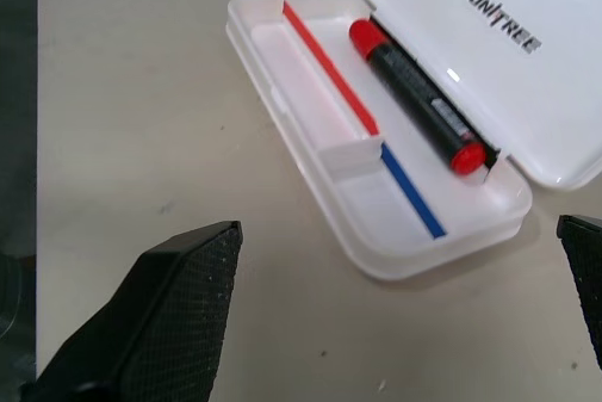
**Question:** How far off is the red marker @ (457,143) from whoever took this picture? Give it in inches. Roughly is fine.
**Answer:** approx. 9 inches

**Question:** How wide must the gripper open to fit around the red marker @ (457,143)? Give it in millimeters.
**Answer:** approx. 19 millimeters

